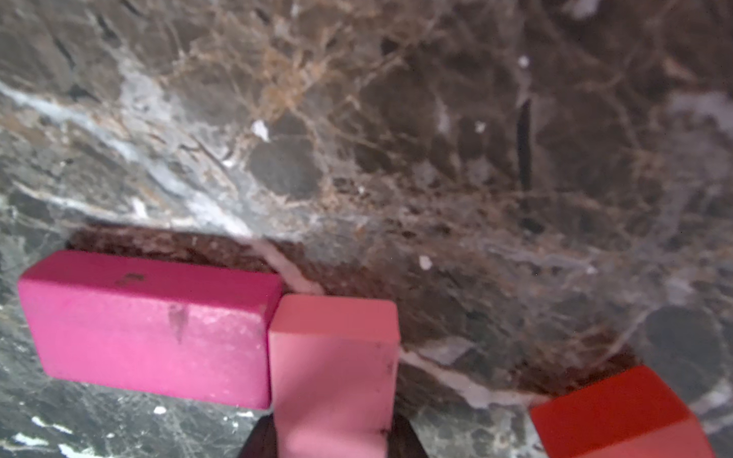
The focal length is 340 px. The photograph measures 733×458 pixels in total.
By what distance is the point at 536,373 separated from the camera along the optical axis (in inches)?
3.68

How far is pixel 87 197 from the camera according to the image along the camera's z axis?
78mm

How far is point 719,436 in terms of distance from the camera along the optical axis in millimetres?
100

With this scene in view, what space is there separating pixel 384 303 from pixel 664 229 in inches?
2.37

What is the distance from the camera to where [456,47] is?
0.219 feet

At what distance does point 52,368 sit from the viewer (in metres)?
0.08

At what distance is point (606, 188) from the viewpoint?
76 millimetres

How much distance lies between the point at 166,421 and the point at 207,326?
0.06 m

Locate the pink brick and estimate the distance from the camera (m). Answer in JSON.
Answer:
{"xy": [332, 381], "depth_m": 0.077}

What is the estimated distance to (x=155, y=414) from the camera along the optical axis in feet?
0.34

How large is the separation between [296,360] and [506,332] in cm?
5.2

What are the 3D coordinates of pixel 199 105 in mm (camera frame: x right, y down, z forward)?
(-36, -25, 70)

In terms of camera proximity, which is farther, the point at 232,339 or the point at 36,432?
the point at 36,432

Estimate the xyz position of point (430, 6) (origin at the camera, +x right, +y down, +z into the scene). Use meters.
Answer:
(0.011, -0.037, 0.064)

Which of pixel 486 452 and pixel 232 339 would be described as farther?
pixel 486 452

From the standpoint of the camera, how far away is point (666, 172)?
0.246 feet

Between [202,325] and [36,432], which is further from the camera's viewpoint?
[36,432]
